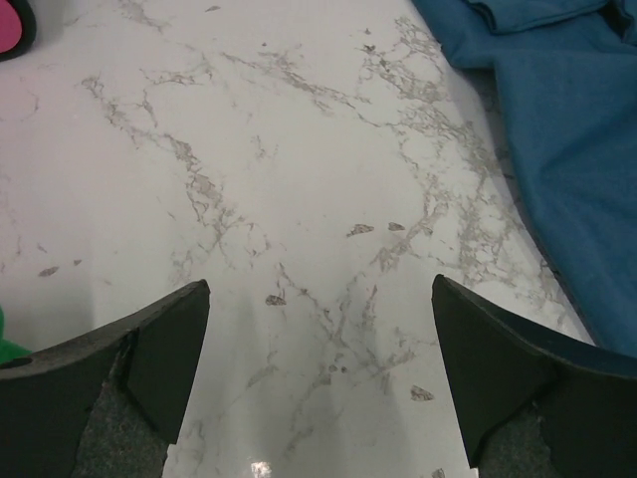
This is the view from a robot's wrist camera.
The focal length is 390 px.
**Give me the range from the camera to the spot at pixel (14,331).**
The depth of the spot at pixel (14,331) is 19.8 centimeters.

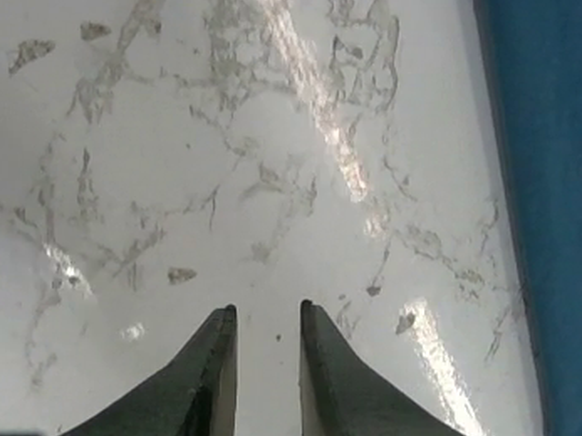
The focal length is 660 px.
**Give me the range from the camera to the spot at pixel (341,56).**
The depth of the spot at pixel (341,56) is 23.6 centimeters.

